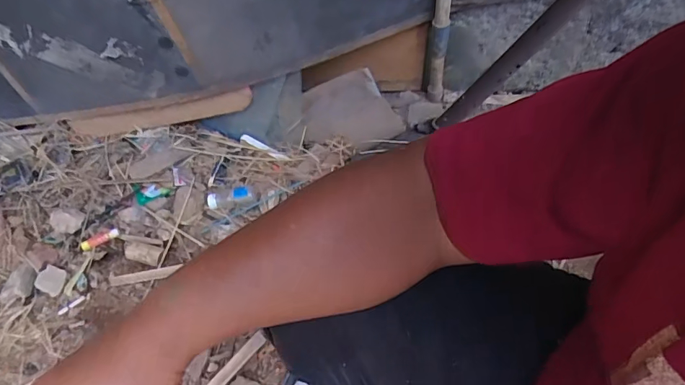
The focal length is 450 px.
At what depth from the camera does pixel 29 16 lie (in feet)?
2.712

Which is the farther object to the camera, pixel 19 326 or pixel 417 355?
pixel 19 326

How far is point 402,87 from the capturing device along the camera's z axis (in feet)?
3.566

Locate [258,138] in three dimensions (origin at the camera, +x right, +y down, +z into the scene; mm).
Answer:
(-187, -121, 1010)

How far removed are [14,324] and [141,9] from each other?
63.3 cm

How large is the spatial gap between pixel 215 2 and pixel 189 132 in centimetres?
34.8

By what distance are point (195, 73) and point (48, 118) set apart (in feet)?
1.398

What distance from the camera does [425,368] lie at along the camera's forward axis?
0.383 metres

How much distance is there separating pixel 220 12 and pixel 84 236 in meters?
0.537

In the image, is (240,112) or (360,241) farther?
(240,112)

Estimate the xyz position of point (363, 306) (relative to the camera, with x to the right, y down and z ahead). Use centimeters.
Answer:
(1.7, 8.9, 35.6)

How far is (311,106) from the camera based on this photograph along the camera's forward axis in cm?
97.5

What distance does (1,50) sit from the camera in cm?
91.0

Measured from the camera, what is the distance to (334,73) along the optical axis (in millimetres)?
950

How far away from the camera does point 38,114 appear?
40.63 inches

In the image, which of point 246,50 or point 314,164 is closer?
point 246,50

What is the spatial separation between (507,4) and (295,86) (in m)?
0.471

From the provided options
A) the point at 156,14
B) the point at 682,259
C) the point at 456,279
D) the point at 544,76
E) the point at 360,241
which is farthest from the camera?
the point at 544,76

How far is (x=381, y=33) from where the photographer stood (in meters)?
0.920

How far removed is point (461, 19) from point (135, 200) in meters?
0.785

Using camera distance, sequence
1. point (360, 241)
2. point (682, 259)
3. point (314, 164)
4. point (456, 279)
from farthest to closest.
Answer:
point (314, 164)
point (456, 279)
point (360, 241)
point (682, 259)

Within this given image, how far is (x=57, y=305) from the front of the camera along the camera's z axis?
0.876 metres

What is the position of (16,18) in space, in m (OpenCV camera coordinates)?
(-0.603, -0.322, 0.840)
